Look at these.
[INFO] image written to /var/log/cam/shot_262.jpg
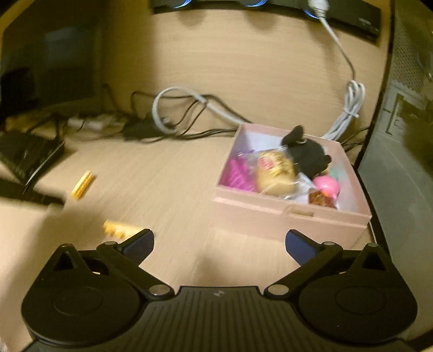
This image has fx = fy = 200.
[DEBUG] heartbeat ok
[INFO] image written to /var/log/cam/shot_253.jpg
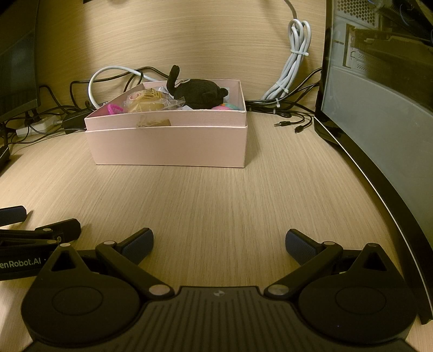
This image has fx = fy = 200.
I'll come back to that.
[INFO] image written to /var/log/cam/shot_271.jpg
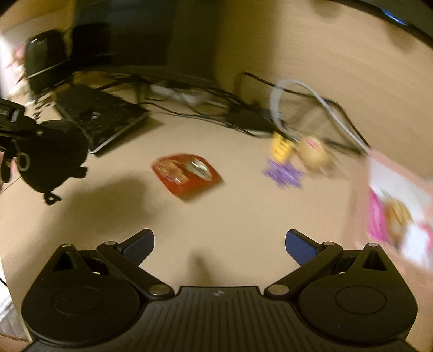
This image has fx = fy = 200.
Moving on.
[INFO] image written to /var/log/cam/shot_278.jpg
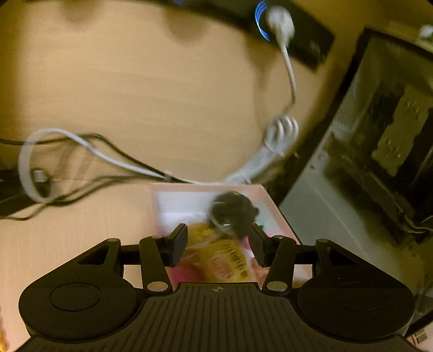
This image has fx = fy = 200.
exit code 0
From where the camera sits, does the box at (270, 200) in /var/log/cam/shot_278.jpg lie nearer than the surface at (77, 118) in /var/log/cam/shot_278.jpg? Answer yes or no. No.
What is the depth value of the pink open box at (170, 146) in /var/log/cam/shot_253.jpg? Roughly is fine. Maybe 217 millimetres.
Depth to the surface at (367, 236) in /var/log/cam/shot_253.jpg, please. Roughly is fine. That's 149 millimetres.
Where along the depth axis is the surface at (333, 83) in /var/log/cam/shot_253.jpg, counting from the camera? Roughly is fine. 260 millimetres, roughly.
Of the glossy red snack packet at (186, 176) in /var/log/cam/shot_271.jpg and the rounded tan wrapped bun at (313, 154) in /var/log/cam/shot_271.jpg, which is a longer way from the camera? It would be the rounded tan wrapped bun.
